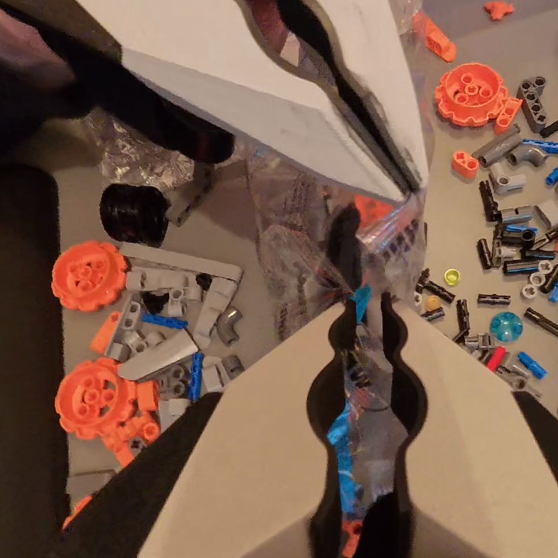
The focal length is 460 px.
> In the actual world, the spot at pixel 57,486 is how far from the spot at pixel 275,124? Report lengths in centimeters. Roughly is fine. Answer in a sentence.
The spot at pixel 57,486 and the spot at pixel 275,124 sit about 21 cm from each other.
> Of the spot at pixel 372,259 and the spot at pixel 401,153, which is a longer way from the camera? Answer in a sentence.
Of the spot at pixel 372,259 and the spot at pixel 401,153, the one with the larger depth is the spot at pixel 372,259.
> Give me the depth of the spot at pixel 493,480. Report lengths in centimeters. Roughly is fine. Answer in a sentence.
The image puts the spot at pixel 493,480 at a depth of 7 cm.
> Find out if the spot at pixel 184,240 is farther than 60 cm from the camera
no
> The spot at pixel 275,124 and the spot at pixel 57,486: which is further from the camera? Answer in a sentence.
Seen from the camera, of the spot at pixel 275,124 and the spot at pixel 57,486 the further one is the spot at pixel 57,486.
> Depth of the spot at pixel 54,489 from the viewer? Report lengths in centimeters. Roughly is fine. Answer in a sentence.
The image puts the spot at pixel 54,489 at a depth of 23 cm.
